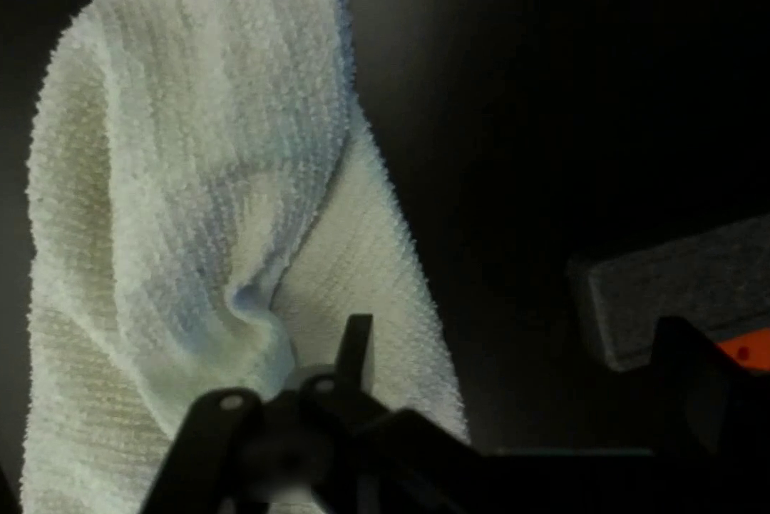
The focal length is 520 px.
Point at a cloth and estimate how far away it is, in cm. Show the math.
Position in the image: (206, 215)
Edge pixels: (35, 257), (417, 257)
Apparent size = 417 - 35 = 382 px
Actual size ≈ 13.9 cm
Depth = focal length * actual size / apparent size = 520 * 13.9 / 382 = 18.9 cm
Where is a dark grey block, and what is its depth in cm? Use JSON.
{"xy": [726, 275], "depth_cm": 21.7}
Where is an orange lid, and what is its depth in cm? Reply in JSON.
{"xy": [751, 348], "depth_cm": 24.4}
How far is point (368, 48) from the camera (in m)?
0.21
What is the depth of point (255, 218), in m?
0.19
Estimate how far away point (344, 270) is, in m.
0.21
